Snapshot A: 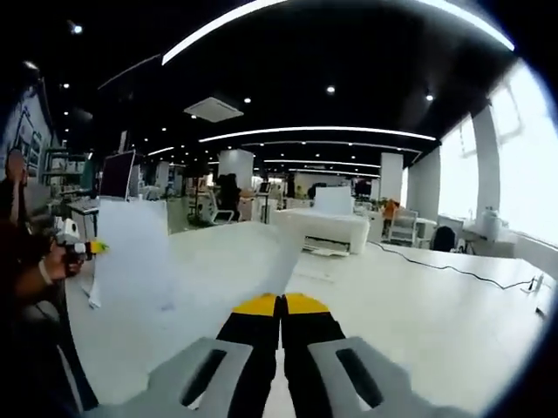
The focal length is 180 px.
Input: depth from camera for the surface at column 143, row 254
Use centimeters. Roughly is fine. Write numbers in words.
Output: thirty-five centimetres
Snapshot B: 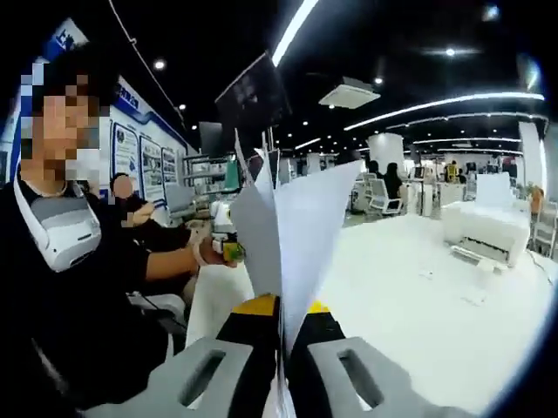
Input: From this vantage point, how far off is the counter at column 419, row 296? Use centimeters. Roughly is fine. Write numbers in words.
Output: twenty-nine centimetres
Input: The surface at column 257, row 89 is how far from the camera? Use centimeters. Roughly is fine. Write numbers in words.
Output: seventy-three centimetres
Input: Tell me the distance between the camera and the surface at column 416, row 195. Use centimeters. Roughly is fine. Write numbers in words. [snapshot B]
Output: two hundred ninety-two centimetres
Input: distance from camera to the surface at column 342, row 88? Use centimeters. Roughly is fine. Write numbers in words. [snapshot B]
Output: two hundred forty-six centimetres
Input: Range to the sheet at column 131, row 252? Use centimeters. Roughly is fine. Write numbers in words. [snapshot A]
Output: thirty-three centimetres
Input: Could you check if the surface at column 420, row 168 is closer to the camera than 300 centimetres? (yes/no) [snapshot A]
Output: no
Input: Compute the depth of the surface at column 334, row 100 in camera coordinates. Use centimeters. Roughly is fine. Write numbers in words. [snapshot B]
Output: two hundred ninety-six centimetres
